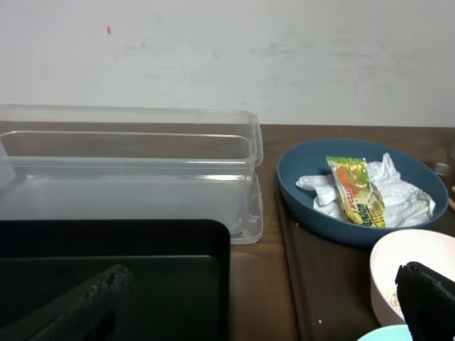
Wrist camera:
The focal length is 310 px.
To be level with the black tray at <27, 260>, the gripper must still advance 0.160 m.
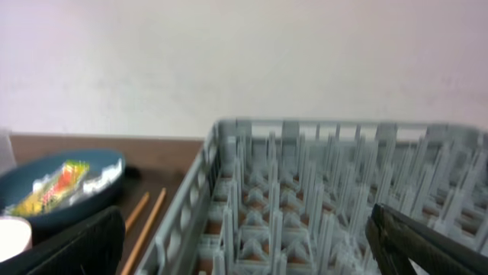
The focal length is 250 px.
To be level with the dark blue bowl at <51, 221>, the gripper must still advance 0.182 m.
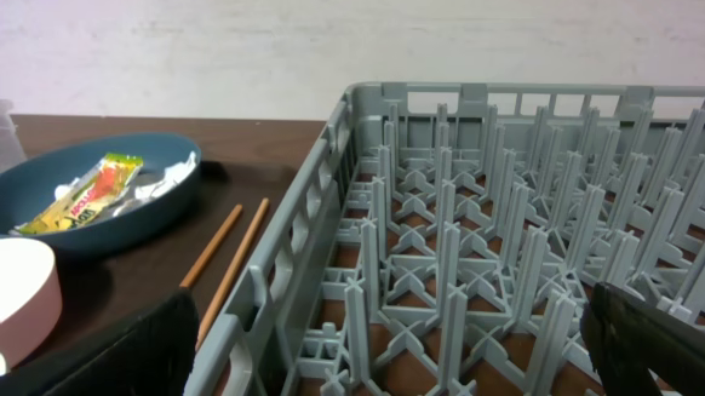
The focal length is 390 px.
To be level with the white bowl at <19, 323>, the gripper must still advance 0.117 m.
